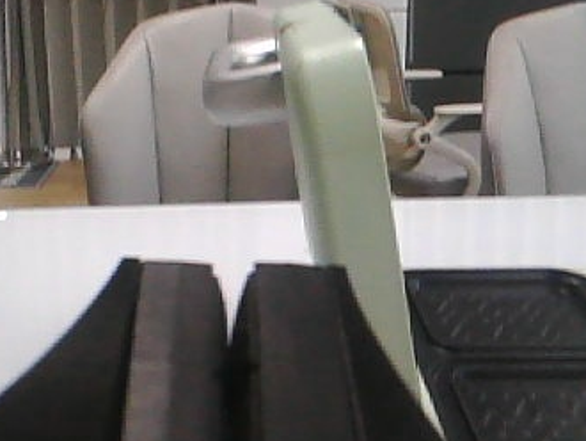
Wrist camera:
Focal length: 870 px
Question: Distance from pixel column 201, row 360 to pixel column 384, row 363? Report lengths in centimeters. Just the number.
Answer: 2.0

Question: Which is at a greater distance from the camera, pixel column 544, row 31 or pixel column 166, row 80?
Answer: pixel column 166, row 80

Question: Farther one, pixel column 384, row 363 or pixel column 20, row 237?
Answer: pixel column 20, row 237

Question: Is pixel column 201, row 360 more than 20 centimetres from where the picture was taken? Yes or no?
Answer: No.

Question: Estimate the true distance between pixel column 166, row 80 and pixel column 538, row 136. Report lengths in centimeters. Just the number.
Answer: 61.5

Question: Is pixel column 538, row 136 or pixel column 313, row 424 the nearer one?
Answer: pixel column 313, row 424

